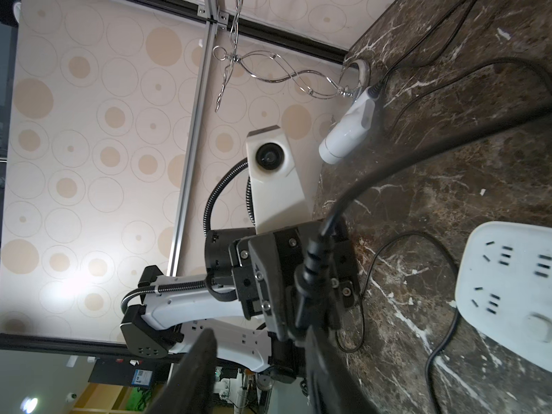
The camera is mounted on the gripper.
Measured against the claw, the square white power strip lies right.
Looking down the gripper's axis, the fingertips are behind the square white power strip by 8.4 centimeters.
